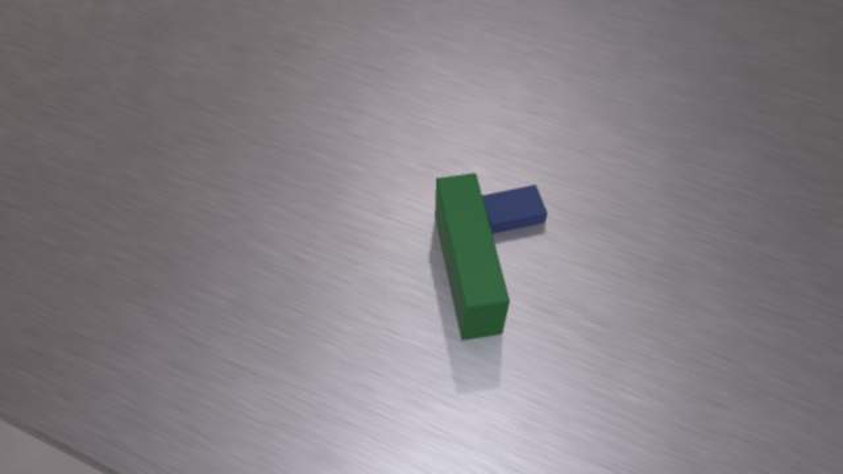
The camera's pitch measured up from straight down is 33°.
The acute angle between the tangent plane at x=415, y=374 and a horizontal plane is 0°.
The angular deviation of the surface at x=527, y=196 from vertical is 90°.
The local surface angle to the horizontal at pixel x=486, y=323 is 90°.
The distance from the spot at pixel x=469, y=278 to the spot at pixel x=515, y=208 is 77 mm.
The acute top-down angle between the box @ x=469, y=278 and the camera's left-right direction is 80°.
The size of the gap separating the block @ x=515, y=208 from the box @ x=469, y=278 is 6 mm.
